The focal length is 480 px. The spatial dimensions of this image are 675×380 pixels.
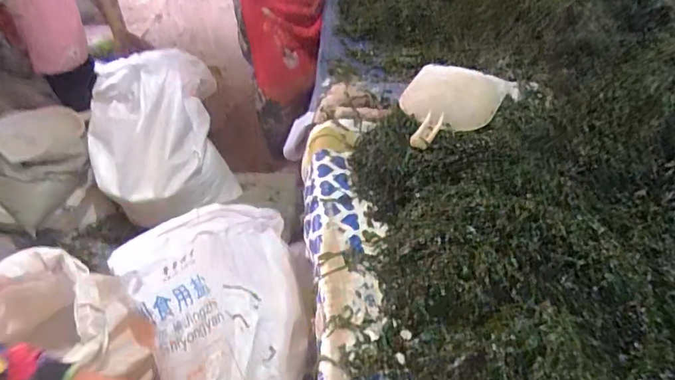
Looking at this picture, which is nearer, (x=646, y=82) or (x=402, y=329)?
(x=402, y=329)

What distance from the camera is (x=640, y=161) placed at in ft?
2.696

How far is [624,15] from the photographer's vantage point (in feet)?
3.436

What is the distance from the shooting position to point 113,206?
1606 millimetres

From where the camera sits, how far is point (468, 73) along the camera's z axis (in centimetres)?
97.9

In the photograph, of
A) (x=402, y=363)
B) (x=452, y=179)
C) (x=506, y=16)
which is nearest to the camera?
(x=402, y=363)

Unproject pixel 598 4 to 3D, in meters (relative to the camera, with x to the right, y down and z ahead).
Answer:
(0.574, -0.406, 1.054)

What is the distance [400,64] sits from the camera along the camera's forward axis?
1205 mm

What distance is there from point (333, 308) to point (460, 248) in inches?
7.64

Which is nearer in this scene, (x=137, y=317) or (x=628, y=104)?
(x=628, y=104)

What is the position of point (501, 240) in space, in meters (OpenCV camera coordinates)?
(0.232, 0.072, 0.679)

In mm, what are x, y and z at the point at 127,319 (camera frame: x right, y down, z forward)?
(-440, 272, 1004)

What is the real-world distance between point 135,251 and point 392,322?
1.889 feet

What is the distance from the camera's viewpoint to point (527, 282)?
66.9cm

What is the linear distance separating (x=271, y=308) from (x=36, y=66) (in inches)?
51.52

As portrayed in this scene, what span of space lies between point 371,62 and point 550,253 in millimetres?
686

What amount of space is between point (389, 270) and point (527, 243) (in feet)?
0.662

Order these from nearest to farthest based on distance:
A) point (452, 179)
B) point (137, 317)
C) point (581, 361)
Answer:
point (581, 361), point (452, 179), point (137, 317)

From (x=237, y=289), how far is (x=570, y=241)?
0.728 meters

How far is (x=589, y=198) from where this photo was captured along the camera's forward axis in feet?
2.691

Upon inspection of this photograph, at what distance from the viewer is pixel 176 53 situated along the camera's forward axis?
1.343 m

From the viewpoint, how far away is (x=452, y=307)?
2.085ft

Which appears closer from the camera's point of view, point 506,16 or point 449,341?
point 449,341
